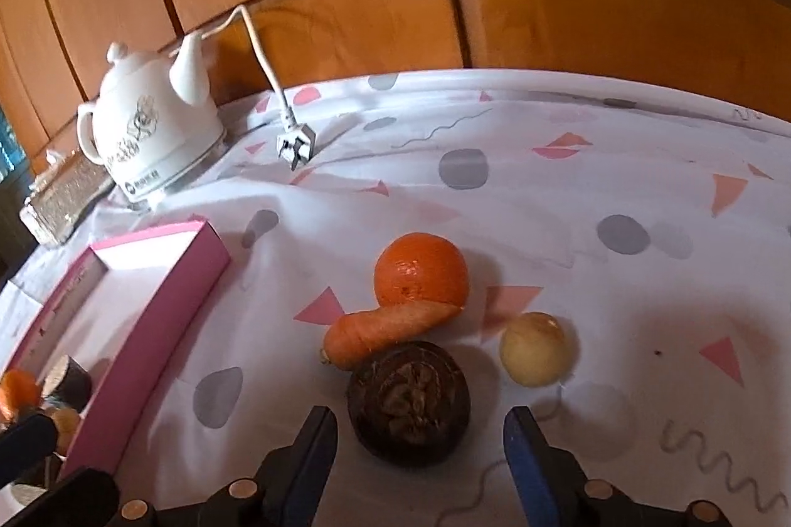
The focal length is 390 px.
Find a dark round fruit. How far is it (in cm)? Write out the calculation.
Location: (408, 395)
Edge pixels: (390, 347), (429, 464)
Span in the image = √((429 - 390)² + (464 - 347)²) = 123 px
Physical span ≈ 4.2 cm
Distance = focal length · physical span / span in the image = 390 · 4.2 / 123 = 13.3 cm
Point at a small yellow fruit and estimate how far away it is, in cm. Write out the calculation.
Location: (534, 349)
Edge pixels: (517, 316), (550, 383)
Span in the image = √((550 - 517)² + (383 - 316)²) = 75 px
Physical span ≈ 2.7 cm
Distance = focal length · physical span / span in the image = 390 · 2.7 / 75 = 14.0 cm
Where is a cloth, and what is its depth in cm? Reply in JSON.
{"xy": [732, 273], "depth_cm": 15.2}
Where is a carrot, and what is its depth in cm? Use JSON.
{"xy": [356, 336], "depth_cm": 14.1}
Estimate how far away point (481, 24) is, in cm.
28.1
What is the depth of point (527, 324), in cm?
13.4
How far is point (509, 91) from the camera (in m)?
0.300
